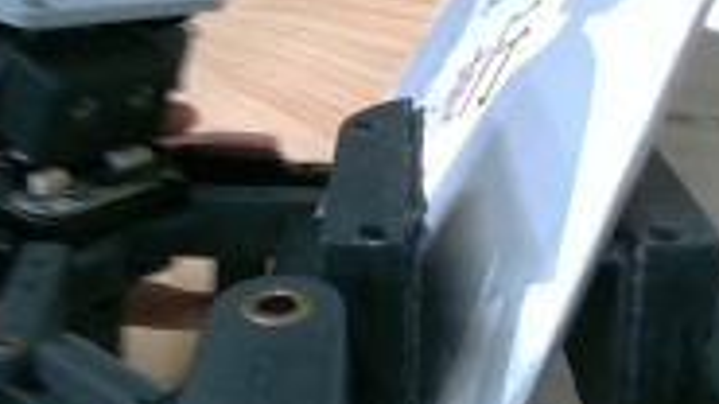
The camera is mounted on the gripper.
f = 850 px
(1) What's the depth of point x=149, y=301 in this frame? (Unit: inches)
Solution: 10.7in
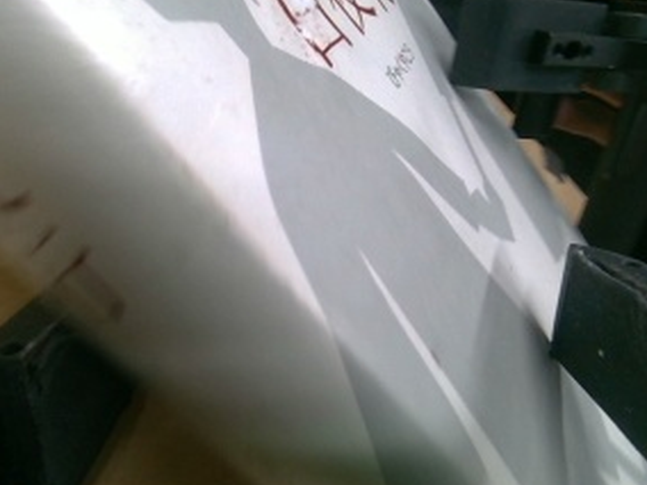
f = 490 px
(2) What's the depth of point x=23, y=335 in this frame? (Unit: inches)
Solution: 2.4in
